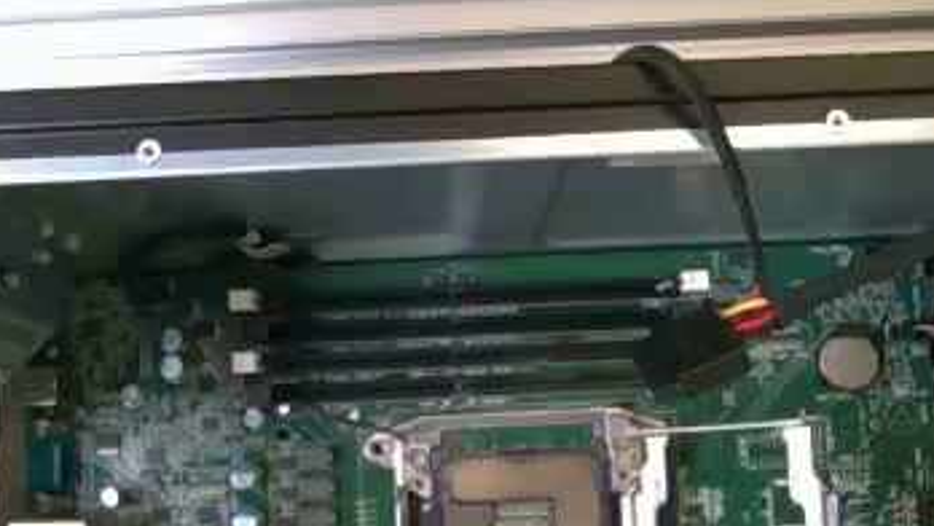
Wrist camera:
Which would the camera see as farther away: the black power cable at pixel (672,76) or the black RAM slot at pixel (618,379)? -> black RAM slot
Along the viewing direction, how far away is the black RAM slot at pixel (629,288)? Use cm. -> 36.0
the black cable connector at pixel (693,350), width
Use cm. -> 2.2
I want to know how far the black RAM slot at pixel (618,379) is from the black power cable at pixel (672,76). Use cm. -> 16.3
